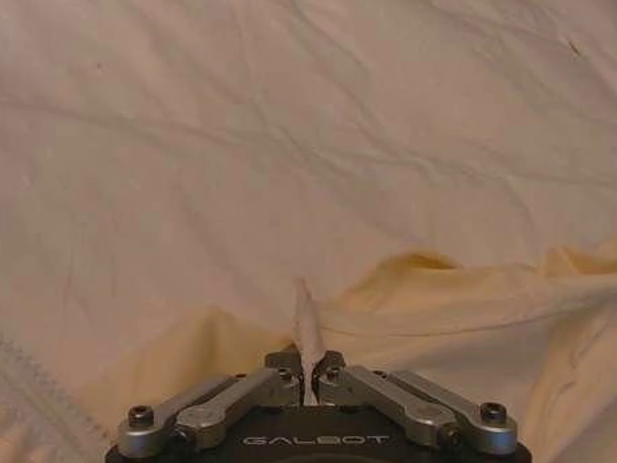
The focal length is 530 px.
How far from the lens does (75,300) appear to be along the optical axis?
0.223m

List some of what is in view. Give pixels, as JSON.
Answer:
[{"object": "cream fabric", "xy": [483, 300]}]

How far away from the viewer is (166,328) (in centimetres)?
23.6

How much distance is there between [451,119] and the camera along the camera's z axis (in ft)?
1.705

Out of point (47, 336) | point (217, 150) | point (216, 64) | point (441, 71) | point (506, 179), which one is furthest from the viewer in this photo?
point (441, 71)

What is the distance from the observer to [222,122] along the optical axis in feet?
1.160

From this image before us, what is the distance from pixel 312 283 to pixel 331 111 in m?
0.186

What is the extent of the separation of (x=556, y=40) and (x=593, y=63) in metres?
0.067

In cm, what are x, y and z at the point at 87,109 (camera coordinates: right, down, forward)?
(-12.9, -7.2, 30.1)

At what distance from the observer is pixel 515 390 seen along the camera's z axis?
0.286 meters

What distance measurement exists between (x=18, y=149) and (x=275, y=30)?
26.5 centimetres

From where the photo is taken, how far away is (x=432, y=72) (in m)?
0.561

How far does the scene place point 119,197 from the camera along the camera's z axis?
271 mm

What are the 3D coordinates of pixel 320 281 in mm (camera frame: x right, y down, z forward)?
(6, 28, 299)

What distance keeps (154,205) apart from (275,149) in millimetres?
111

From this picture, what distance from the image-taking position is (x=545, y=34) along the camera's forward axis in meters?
0.820

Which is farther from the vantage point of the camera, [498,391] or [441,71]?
[441,71]
